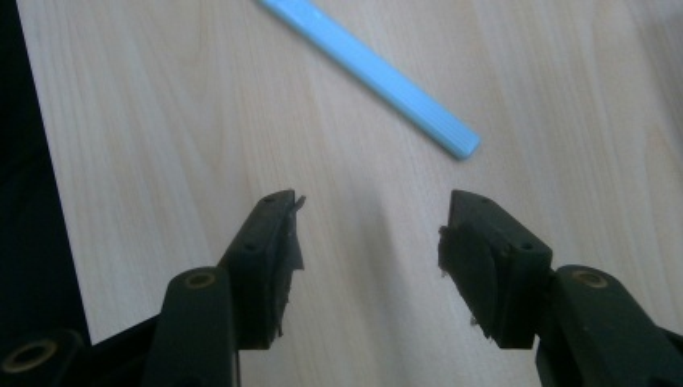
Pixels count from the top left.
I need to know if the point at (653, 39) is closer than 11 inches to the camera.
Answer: yes
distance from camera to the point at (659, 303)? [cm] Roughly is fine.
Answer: ~15 centimetres
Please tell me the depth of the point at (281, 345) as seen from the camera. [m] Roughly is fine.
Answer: ~0.14 metres
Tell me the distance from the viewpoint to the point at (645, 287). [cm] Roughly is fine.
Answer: ~15 centimetres
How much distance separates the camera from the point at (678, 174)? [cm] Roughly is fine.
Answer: ~15 centimetres
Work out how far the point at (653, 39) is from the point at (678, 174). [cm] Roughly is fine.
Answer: ~6 centimetres
